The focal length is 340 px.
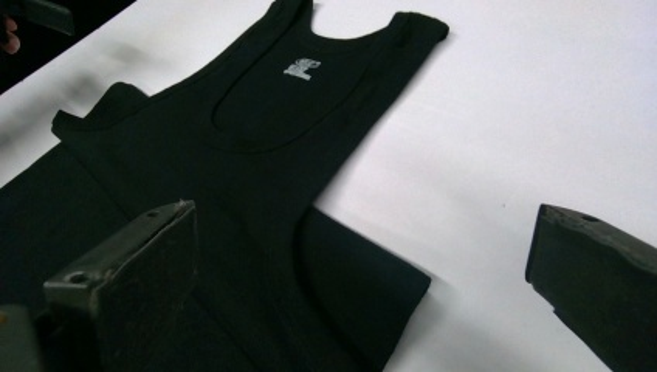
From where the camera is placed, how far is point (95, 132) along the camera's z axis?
12.74 inches

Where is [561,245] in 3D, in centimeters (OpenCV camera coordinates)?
(5.3, 1.4, 7.7)

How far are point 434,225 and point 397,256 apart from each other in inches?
1.03

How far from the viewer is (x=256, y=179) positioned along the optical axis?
23.0cm

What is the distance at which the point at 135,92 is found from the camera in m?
0.347

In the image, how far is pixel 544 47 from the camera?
0.229 metres

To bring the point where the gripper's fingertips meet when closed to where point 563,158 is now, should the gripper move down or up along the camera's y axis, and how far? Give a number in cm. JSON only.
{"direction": "up", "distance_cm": 2.1}

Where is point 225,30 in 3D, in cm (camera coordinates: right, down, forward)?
(-11.5, -17.4, 37.6)

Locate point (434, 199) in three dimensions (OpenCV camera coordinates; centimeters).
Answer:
(6.0, 0.7, 18.9)

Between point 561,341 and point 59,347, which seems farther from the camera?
point 561,341

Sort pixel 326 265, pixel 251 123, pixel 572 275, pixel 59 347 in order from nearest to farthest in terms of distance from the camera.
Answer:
pixel 59 347 < pixel 572 275 < pixel 326 265 < pixel 251 123

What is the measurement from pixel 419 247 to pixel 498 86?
0.414 ft

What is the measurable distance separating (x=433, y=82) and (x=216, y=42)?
0.249 m

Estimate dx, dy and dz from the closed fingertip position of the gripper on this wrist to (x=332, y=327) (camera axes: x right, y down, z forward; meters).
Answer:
(-0.007, 0.061, 0.048)

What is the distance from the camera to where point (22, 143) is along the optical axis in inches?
14.57

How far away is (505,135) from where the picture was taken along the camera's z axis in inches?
7.81

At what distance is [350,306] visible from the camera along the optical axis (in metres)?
0.164

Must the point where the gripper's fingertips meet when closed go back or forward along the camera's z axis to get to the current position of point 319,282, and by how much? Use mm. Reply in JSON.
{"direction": "forward", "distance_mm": 63}

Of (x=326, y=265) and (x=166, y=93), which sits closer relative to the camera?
(x=326, y=265)

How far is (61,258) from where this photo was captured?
0.250 meters

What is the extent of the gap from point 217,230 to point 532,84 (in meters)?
0.220

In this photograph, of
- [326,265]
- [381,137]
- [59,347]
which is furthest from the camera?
[381,137]

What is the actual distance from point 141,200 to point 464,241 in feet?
0.745

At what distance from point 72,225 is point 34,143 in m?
0.167

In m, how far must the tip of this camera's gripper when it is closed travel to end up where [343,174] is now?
0.106

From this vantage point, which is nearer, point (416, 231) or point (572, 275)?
point (572, 275)

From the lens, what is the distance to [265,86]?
29.2 cm
